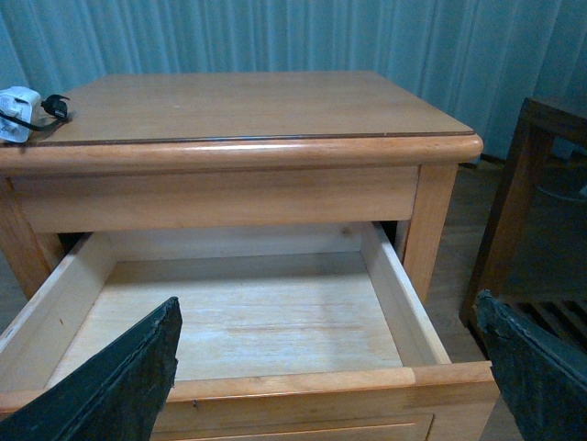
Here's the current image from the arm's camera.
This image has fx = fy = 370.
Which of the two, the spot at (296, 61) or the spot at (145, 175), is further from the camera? Between the spot at (296, 61) and the spot at (145, 175), the one lying at greater depth is the spot at (296, 61).
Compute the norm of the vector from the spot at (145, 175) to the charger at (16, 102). A string stretched from the spot at (145, 175) to the charger at (16, 102) would measure 4.6 in.
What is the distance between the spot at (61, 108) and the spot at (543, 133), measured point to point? The segment joining the spot at (61, 108) and the spot at (543, 133) has a length of 26.8 in.
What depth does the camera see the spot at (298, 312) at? The spot at (298, 312) is at a depth of 16.7 in.
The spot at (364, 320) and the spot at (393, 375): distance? The spot at (393, 375) lies at a distance from the spot at (364, 320) of about 7.6 in.
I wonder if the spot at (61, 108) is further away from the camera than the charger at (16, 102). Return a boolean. true
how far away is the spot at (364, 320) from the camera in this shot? Judging by eye, the spot at (364, 320) is 16.2 in from the camera.
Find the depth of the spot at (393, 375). Along the camera's viewing axis, the spot at (393, 375) is 8.8 in out.
